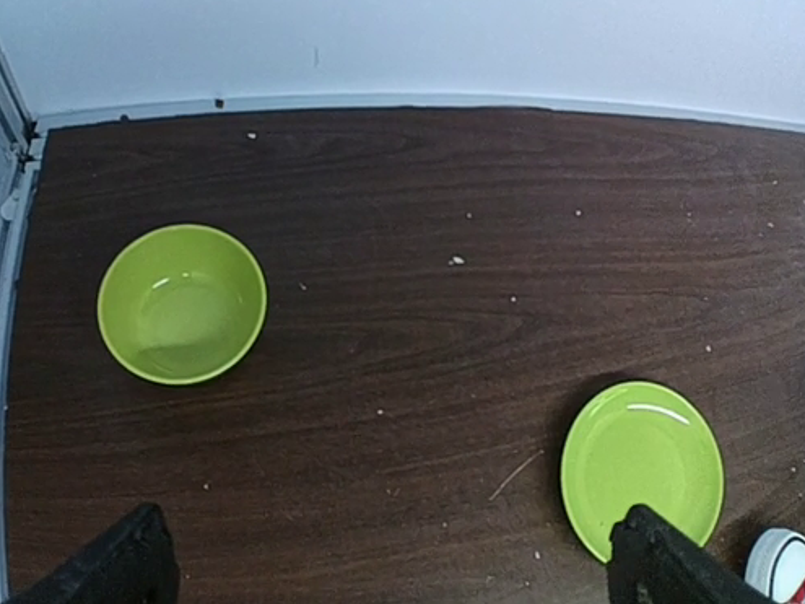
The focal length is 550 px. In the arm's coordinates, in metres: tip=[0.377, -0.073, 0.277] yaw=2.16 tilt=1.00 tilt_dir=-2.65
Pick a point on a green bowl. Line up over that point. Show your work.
Green bowl: at (181, 306)
Going straight down, the gripper lands at: (330, 561)
Error right in the picture ≈ -0.117 m
Error up in the picture ≈ 0.165 m
Picture right, in the arm's axes = (cos(yaw), sin(yaw)) = (cos(2.16), sin(2.16)) = (-0.556, 0.831)
Picture up, in the arm's axes = (-sin(yaw), cos(yaw)) = (-0.831, -0.556)
Move = error right × picture right + error up × picture up = -0.117 × (-0.556, 0.831) + 0.165 × (-0.831, -0.556) = (-0.072, -0.189) m
Goal = tip + move = (0.377, -0.073) + (-0.072, -0.189) = (0.305, -0.262) m
Distance to move = √((-0.072)² + (-0.189)²) = 0.202 m
Lined up already (within 0.02 m)? 0.202 ≥ 0.02, so no
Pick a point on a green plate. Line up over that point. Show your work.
Green plate: at (639, 445)
Going straight down, the gripper lands at: (330, 561)
Error right in the picture ≈ 0.234 m
Error up in the picture ≈ 0.080 m
Picture right, in the arm's axes = (cos(yaw), sin(yaw)) = (cos(2.16), sin(2.16)) = (-0.556, 0.831)
Picture up, in the arm's axes = (-sin(yaw), cos(yaw)) = (-0.831, -0.556)
Move = error right × picture right + error up × picture up = 0.234 × (-0.556, 0.831) + 0.080 × (-0.831, -0.556) = (-0.197, 0.150) m
Goal = tip + move = (0.377, -0.073) + (-0.197, 0.150) = (0.180, 0.077) m
Distance to move = √((-0.197)² + 0.150²) = 0.248 m
Lined up already (within 0.02 m)? 0.248 ≥ 0.02, so no
